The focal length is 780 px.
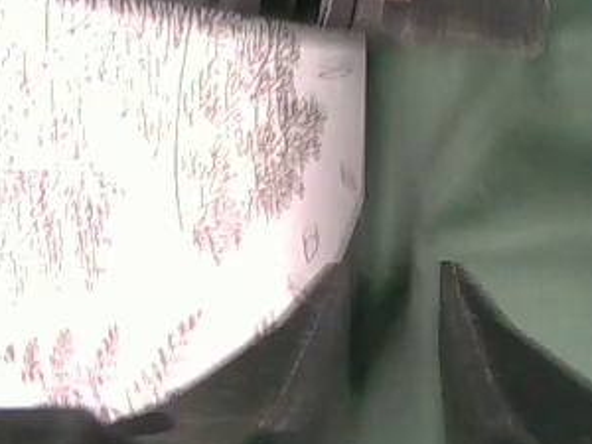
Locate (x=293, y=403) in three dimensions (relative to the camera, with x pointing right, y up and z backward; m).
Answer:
(0.000, -0.019, -0.083)

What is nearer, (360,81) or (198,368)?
(360,81)

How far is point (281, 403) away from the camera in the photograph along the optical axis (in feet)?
0.27

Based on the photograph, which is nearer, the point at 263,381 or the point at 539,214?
the point at 263,381

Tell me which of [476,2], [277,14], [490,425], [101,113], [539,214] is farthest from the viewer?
[101,113]

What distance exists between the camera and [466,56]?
0.16 m

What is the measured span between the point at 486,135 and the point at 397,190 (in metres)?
0.02

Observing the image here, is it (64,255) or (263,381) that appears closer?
(263,381)

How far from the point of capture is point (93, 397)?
8.00 inches

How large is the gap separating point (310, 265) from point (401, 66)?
0.178 ft

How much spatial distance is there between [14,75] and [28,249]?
0.137 ft

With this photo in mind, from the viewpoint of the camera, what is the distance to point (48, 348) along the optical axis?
20.3cm

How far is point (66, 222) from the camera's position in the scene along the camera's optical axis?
0.640 feet

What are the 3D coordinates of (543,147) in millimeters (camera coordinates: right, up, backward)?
(53, 16, -159)

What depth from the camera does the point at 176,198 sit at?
19.0 centimetres

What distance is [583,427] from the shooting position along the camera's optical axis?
0.07 metres

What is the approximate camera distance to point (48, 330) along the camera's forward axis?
0.661 feet

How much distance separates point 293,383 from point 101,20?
12.3cm

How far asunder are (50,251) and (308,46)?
3.15 inches

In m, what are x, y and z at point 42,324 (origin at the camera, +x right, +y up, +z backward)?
(-0.061, -0.025, -0.201)

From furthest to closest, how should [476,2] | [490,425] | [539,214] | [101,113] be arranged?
1. [101,113]
2. [539,214]
3. [476,2]
4. [490,425]

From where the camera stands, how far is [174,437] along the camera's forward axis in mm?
72

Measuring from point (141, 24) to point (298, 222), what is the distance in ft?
0.19
